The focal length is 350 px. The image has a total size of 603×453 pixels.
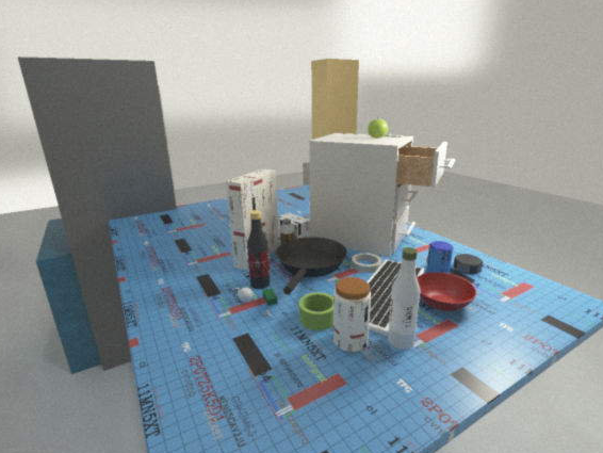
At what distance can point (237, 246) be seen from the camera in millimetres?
1125

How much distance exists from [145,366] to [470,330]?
74.6 cm

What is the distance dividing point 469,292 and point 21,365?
7.308ft

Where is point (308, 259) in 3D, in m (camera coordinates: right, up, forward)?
(0.025, -0.113, 1.195)

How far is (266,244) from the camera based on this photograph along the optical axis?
1000 mm

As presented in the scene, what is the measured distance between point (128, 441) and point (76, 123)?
4.354 ft

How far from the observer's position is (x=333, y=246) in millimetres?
1231

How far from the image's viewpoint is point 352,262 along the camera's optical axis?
1.145 metres

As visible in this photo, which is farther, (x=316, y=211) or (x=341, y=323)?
(x=316, y=211)

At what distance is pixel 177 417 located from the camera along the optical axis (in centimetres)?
63.5

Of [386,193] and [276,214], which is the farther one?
[276,214]

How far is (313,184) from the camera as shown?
49.39 inches

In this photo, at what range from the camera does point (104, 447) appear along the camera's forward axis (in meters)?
1.442

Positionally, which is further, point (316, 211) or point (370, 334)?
point (316, 211)

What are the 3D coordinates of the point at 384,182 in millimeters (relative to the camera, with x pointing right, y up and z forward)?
(272, 143, 1130)

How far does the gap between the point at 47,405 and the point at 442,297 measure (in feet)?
5.951

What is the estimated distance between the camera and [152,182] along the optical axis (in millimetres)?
1657
